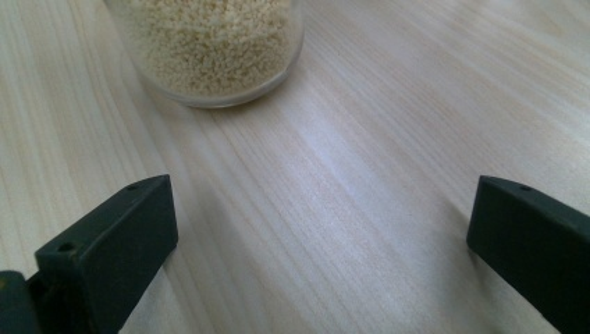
Camera-to-spot at pixel (x=433, y=192) range? -> Roughly 8.0cm from the viewpoint.
What distance is the spot at pixel (x=17, y=178) from the camera at? -> Close to 8.0cm.
Does the spot at pixel (x=425, y=50) appear closer to the camera than the spot at pixel (x=324, y=178) in this picture? Answer yes or no. -> no
The spot at pixel (x=324, y=178) and the spot at pixel (x=208, y=270): distance? -> Close to 3.7cm.
Quick sanity check: the spot at pixel (x=348, y=159) more than 3cm out from the camera? Answer yes or no. -> yes
How much distance separates the camera from the spot at pixel (x=208, y=270)? -> Roughly 7.0cm from the viewpoint.
Give me the depth of the spot at pixel (x=174, y=272). -> Roughly 6.9cm.
